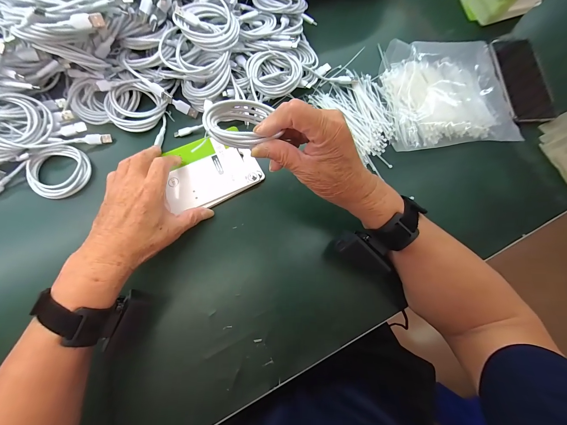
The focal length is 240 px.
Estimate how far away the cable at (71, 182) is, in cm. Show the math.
Endpoints: (25, 172), (91, 172)
Physical span: about 9.7 cm
Span in pixels = 91 - 25 = 66 px
Distance = focal length * physical span / span in pixels = 240 * 9.7 / 66 = 35.3 cm
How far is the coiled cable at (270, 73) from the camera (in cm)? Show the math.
Endpoints: (245, 72), (303, 72)
Physical span: about 8.6 cm
Span in pixels = 303 - 245 = 58 px
Distance = focal length * physical span / span in pixels = 240 * 8.6 / 58 = 35.6 cm
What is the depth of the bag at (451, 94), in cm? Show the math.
Endpoints: (390, 42), (523, 140)
Physical span: about 26.1 cm
Span in pixels = sqrt((523 - 390)^2 + (140 - 42)^2) = 165 px
Distance = focal length * physical span / span in pixels = 240 * 26.1 / 165 = 38.0 cm
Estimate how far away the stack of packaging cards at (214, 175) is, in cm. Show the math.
Endpoints: (166, 198), (258, 162)
Physical span: about 14.6 cm
Span in pixels = sqrt((258 - 166)^2 + (198 - 162)^2) = 99 px
Distance = focal length * physical span / span in pixels = 240 * 14.6 / 99 = 35.4 cm
